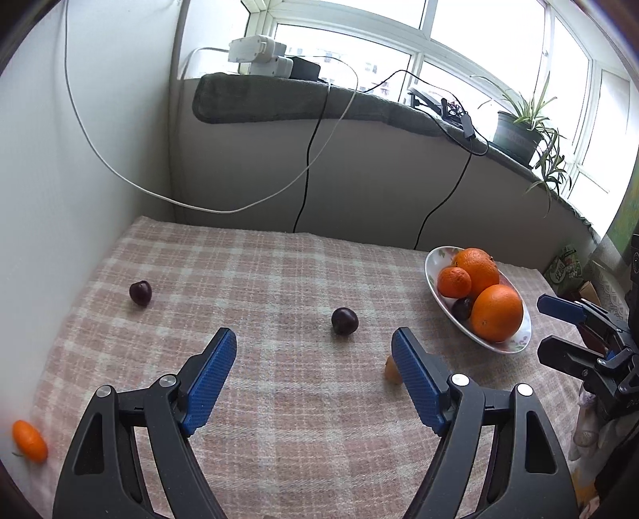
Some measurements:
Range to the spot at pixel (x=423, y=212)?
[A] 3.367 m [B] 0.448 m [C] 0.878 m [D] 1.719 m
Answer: B
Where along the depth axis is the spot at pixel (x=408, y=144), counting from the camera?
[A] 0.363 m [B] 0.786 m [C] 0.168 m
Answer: A
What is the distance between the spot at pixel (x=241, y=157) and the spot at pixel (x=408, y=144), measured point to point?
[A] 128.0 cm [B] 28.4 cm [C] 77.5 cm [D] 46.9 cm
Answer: B
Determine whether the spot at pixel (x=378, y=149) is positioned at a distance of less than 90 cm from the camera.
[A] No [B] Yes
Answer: B
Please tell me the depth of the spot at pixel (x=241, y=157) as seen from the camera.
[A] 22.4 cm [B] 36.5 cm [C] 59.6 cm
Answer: B
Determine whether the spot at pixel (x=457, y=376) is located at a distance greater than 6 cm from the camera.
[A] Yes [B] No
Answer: A
